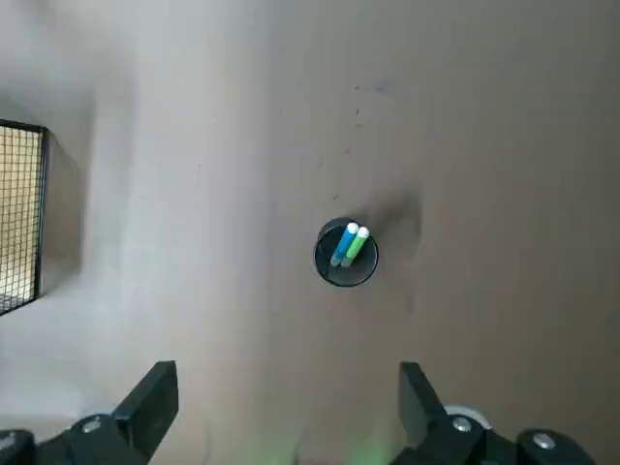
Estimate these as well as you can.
<question>Give the pixel coordinates of the slim light-green marker.</question>
<answer>(354, 248)</answer>
<question>Work out how far the point at (262, 15) is from the camera's viewpoint. (in inches) A rough figure will do. Don't use digits.</question>
<answer>twenty-two inches</answer>
<question>Do you have the small round black cylindrical cup in sight?</question>
<answer>yes</answer>
